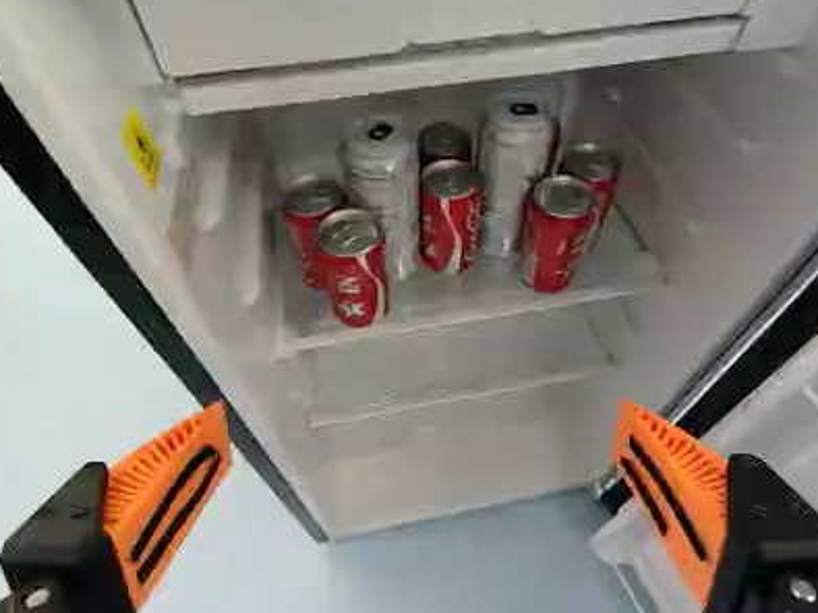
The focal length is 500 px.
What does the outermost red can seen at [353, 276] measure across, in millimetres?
53 millimetres

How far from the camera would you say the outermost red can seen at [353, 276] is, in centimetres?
40.5 centimetres

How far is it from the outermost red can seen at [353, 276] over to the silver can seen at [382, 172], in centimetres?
8.6 centimetres

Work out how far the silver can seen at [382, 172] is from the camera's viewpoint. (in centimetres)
39.5 centimetres

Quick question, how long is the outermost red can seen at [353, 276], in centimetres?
10.5 centimetres

